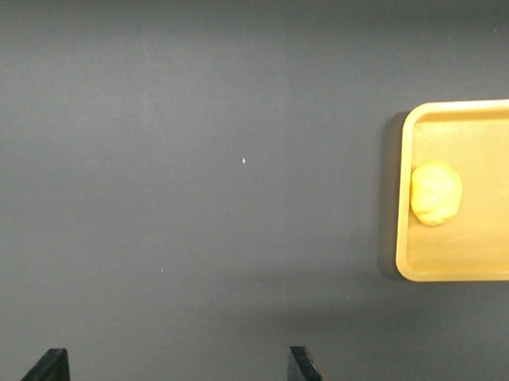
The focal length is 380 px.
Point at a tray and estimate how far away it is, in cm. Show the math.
Pixel: (465, 134)
Opposite edges: (452, 102), (452, 279)
Apparent span = 279 − 102 = 177 px
True span ≈ 26.1 cm
Distance from the camera = focal length × true span ÷ apparent span = 380 × 26.1 ÷ 177 = 56.0 cm
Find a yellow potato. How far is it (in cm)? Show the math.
Pixel: (435, 183)
Opposite edges: (435, 161), (435, 224)
Apparent span = 224 − 161 = 63 px
True span ≈ 9.0 cm
Distance from the camera = focal length × true span ÷ apparent span = 380 × 9.0 ÷ 63 = 54.3 cm
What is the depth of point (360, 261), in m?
0.598
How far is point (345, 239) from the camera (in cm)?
59.4
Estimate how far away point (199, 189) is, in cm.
59.4
